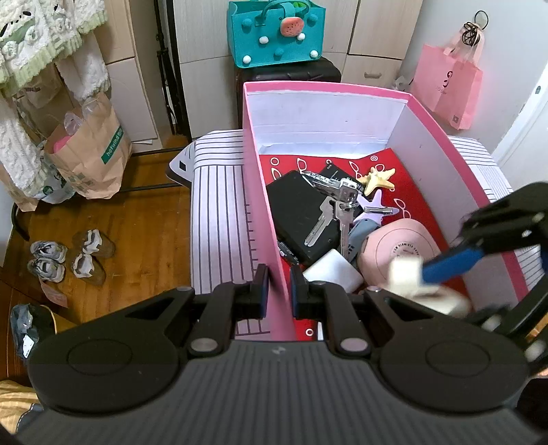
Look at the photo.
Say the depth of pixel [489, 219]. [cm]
13.4 centimeters
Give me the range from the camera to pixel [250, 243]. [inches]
10.1 inches
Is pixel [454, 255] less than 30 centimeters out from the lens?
yep
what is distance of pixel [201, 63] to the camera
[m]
0.802 meters
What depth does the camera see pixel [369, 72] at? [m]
1.056 meters
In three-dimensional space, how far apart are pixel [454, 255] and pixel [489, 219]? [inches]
1.7 inches
